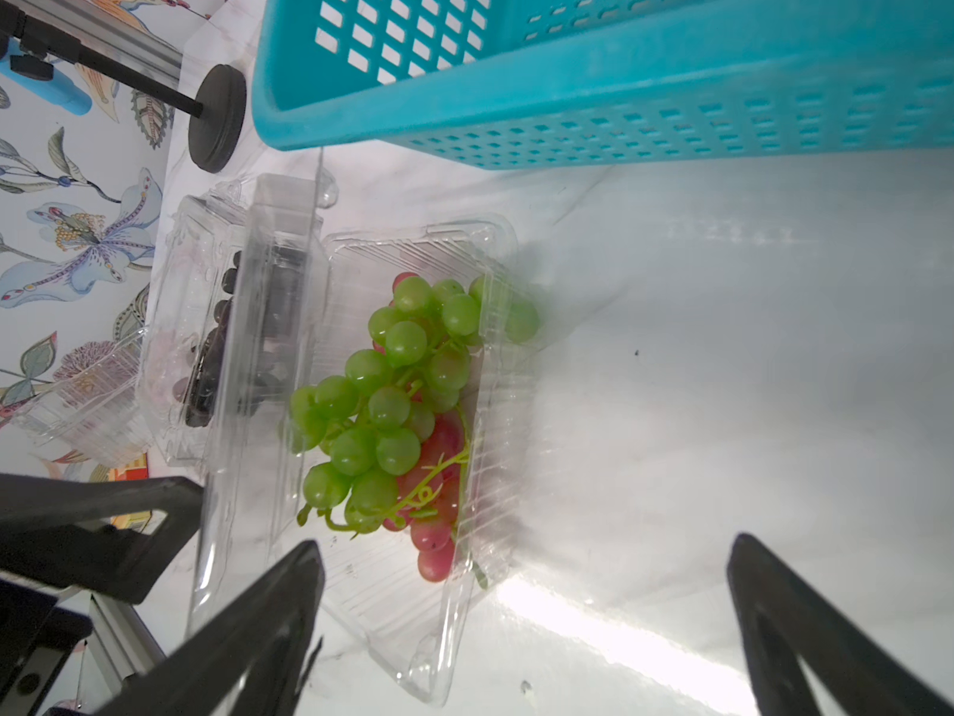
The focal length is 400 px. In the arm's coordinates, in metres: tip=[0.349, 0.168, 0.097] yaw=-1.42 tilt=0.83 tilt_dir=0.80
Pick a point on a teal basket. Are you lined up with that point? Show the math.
Teal basket: pixel (486, 83)
Spot straight below the gripper: (635, 507)
Gap right in the image ≈ 0.004 m
Gap up in the image ≈ 0.104 m
Image right, in the arm's axes = (cos(yaw), sin(yaw)) = (cos(-1.42), sin(-1.42)) = (0.150, -0.989)
Image up, in the arm's axes = (-sin(yaw), cos(yaw)) = (0.989, 0.150)
Move = gap right * image right + gap up * image up = 0.004 * (0.150, -0.989) + 0.104 * (0.989, 0.150) = (0.103, 0.012) m
Goal = tip + move = (0.349, 0.168) + (0.103, 0.012) = (0.452, 0.180) m
Length of the move = sqrt(0.103^2 + 0.012^2) = 0.104 m
Lined up (within 0.02 m)? 0.104 >= 0.02, so no
